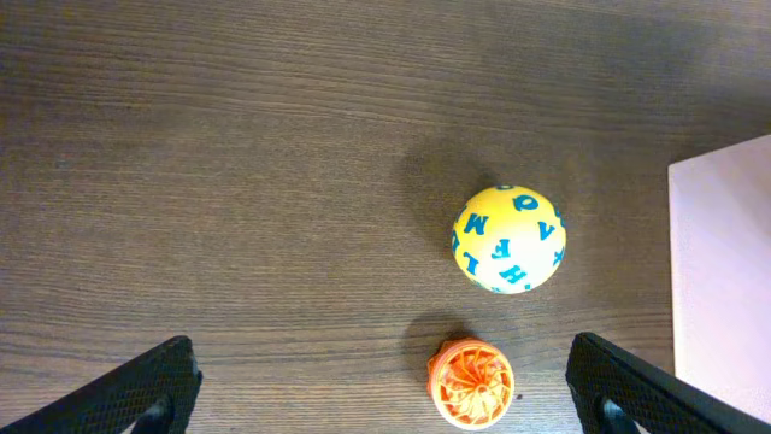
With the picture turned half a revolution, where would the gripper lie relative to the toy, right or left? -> right
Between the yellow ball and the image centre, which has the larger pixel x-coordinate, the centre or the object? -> the object
